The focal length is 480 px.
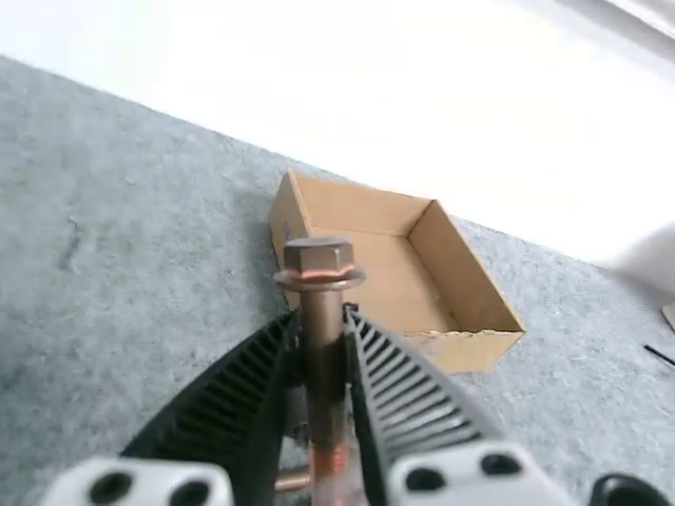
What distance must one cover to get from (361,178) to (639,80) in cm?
28.2

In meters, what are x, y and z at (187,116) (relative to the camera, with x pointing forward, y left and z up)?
(0.462, 0.146, 0.133)

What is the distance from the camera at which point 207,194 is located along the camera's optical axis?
0.39m

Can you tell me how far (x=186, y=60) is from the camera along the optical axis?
42.9 cm

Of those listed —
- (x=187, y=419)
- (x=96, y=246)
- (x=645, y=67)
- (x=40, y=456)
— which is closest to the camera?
(x=187, y=419)

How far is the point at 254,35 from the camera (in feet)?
1.37

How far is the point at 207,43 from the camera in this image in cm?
42.1

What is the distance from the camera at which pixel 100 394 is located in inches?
9.32

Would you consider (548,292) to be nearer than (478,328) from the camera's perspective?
No

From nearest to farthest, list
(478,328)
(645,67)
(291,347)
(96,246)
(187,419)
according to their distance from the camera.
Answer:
1. (187,419)
2. (291,347)
3. (96,246)
4. (478,328)
5. (645,67)

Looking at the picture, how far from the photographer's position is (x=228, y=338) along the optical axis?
0.29 metres

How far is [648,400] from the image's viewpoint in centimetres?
42.8

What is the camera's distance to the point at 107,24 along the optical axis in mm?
409

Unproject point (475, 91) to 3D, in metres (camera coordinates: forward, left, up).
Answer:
(0.455, -0.130, 0.155)

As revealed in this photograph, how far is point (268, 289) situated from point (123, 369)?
0.372 feet

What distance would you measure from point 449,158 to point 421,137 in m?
0.04

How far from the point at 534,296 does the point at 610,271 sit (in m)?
0.19

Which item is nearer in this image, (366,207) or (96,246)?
(96,246)

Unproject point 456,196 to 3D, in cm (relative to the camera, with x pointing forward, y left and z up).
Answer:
(52.8, -13.1, 6.3)

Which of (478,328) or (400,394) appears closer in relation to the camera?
(400,394)

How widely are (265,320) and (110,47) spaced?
29.2cm

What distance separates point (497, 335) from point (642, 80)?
1.039 feet

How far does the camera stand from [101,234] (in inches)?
12.39
